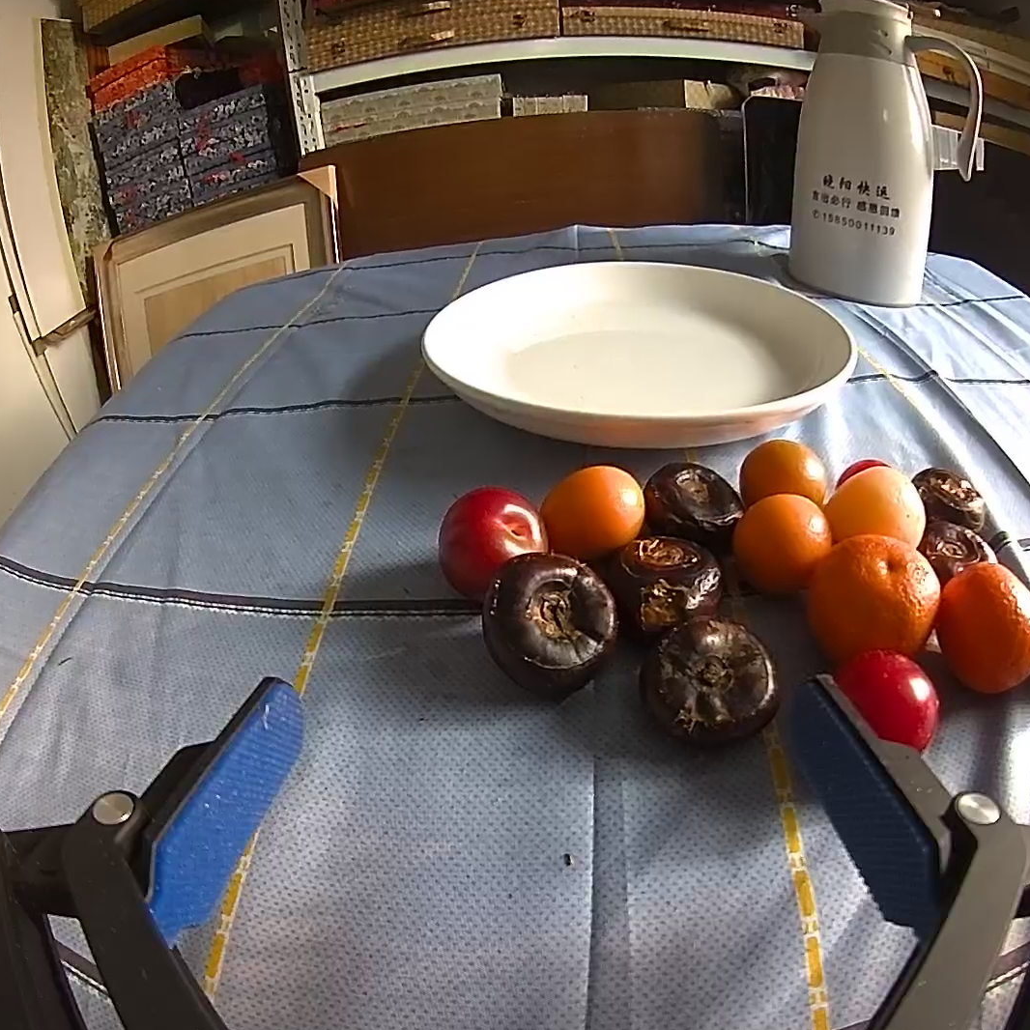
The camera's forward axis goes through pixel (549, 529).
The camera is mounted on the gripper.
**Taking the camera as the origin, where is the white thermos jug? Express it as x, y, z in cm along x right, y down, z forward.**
(28.1, -31.5, 38.0)

